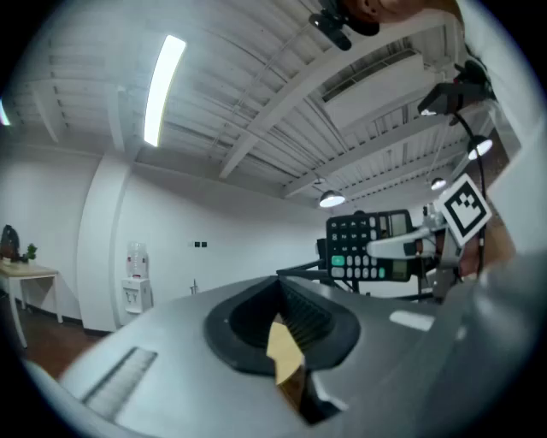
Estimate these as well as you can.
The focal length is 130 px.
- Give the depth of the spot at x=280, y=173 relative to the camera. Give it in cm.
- Approximately 293.3 cm.
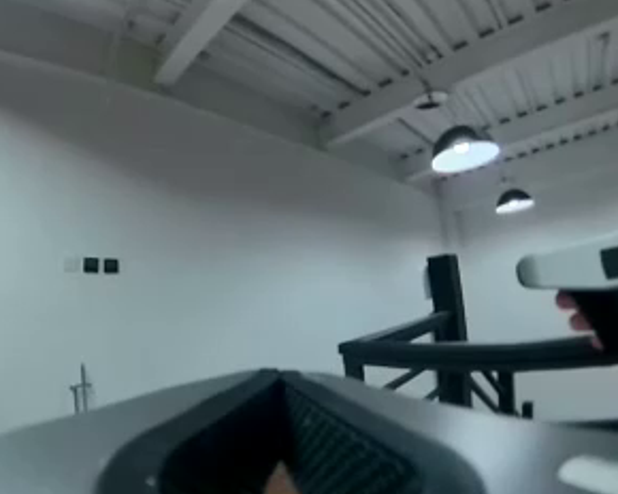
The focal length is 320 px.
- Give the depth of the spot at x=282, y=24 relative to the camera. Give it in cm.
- Approximately 190.4 cm.
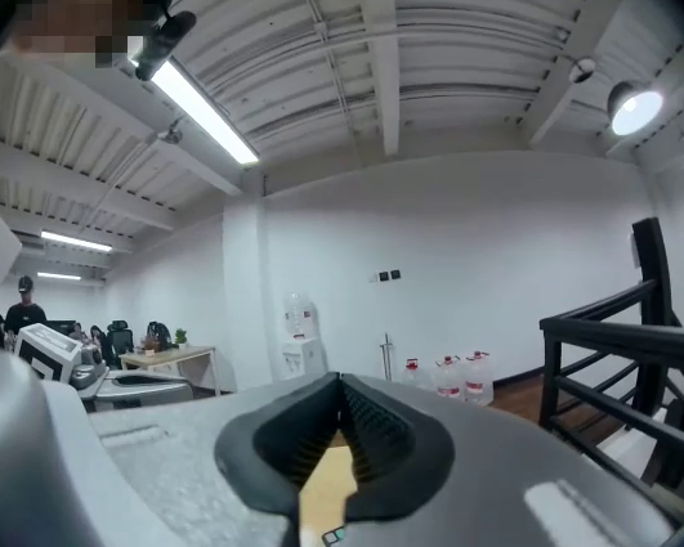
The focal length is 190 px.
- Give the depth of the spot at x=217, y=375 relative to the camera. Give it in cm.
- Approximately 196.8 cm.
